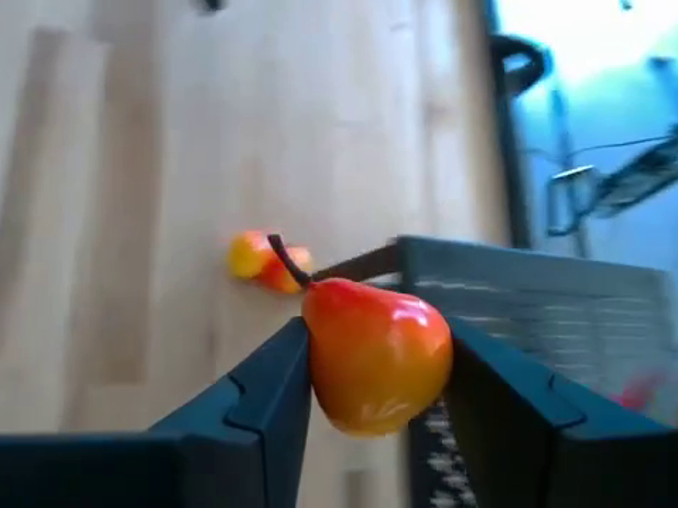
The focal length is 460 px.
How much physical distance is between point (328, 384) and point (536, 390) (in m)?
0.039

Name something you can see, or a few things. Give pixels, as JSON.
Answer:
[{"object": "dark stem", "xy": [286, 258]}]

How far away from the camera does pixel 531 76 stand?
0.503m

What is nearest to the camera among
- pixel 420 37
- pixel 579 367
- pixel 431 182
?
pixel 579 367

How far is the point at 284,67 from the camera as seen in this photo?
0.379 meters

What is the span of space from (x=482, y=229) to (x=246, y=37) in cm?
26.8

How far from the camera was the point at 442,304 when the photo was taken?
0.221 m

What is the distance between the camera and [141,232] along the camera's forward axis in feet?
0.976

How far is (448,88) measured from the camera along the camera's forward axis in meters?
0.461

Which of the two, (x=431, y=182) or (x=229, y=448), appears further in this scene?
(x=431, y=182)

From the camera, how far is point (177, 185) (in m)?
0.315

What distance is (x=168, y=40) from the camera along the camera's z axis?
0.338 m

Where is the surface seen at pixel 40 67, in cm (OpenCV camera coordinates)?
(-19.4, -12.1, 29.4)

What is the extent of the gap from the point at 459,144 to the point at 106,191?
0.316 m

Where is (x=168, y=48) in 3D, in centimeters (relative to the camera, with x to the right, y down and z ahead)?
(-12.6, -15.2, 33.7)

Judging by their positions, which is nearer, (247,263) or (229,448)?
(229,448)

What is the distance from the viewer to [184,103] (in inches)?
13.06

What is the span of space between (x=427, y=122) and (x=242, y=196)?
0.667 ft
